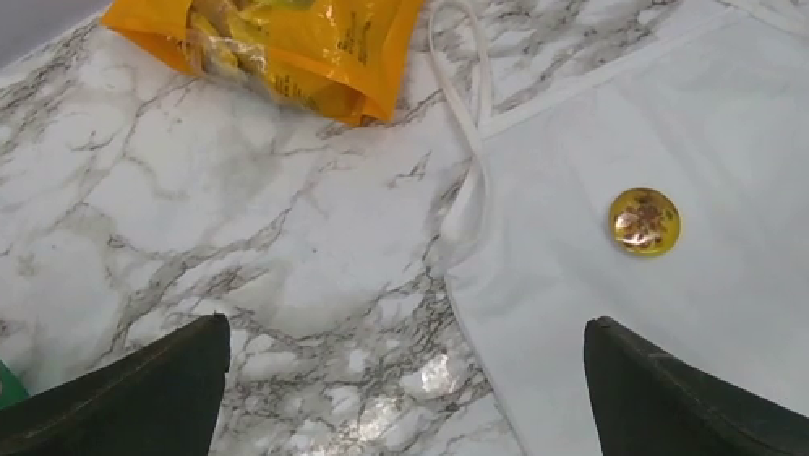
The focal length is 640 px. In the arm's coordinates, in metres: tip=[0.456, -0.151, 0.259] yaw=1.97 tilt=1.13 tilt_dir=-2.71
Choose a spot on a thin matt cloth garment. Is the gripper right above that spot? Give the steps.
Thin matt cloth garment: at (788, 130)
Spot straight below the gripper: (448, 380)
Error right in the image ~ 0.214 m
Error up in the image ~ 0.150 m
Image right, in the arm's axes = (cos(yaw), sin(yaw)) = (cos(1.97), sin(1.97)) = (-0.389, 0.921)
Image up, in the arm's axes = (-sin(yaw), cos(yaw)) = (-0.921, -0.389)
Move = error right * image right + error up * image up = 0.214 * (-0.389, 0.921) + 0.150 * (-0.921, -0.389) = (-0.221, 0.139) m
New position = tip + move = (0.456, -0.151) + (-0.221, 0.139) = (0.235, -0.012) m
Length of the move = sqrt((-0.221)**2 + 0.139**2) = 0.261 m
Lined up (within 0.02 m)? 0.261 >= 0.02, so no
